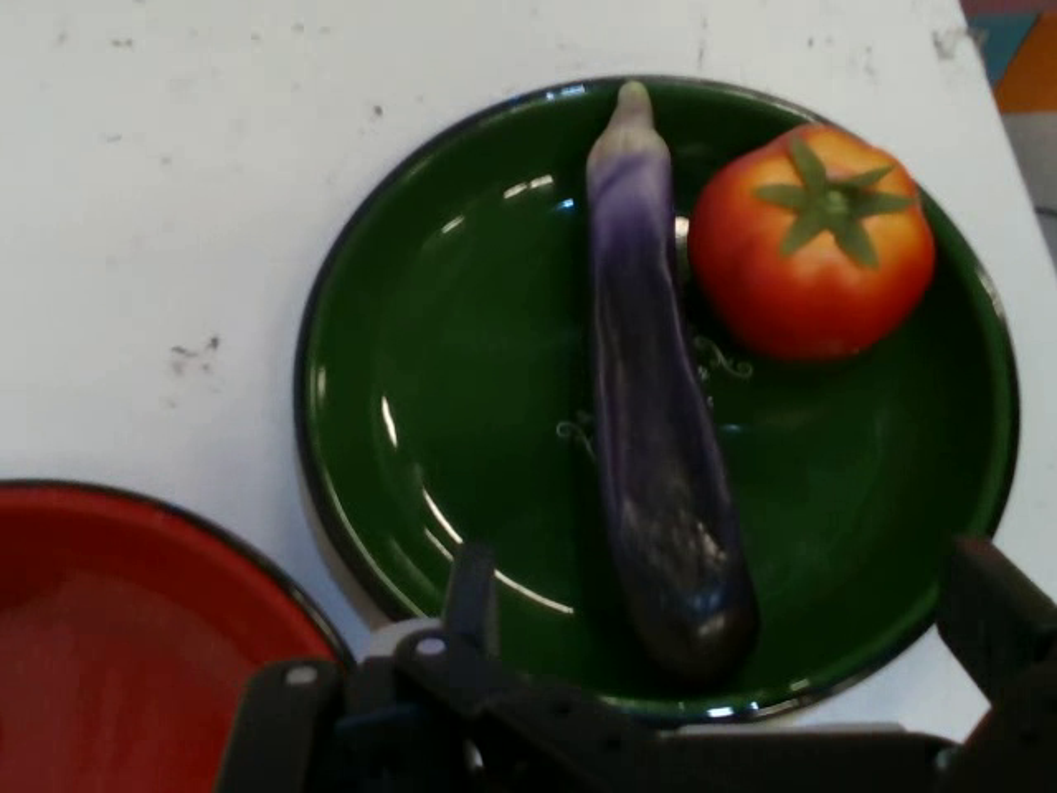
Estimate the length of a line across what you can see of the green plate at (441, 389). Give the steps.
Real size: about 22.0 cm
Opposite edges: (319, 279), (988, 535)
Size in pixels = sqrt((988 - 319)^2 + (535 - 279)^2) = 716 px
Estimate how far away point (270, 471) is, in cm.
33.7
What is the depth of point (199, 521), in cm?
29.4
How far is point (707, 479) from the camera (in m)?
0.283
